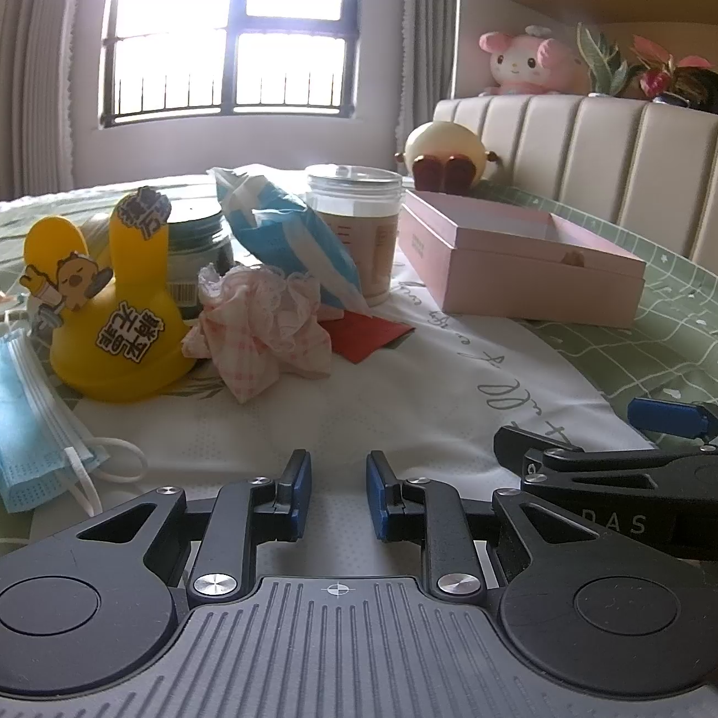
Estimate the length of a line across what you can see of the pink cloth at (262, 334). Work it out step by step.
Real size ≈ 7.3 cm
Endpoints: (186, 334), (328, 334)
Apparent size = 328 - 186 = 142 px
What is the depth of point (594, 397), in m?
0.21
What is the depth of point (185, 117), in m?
1.72
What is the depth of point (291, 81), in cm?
180.3
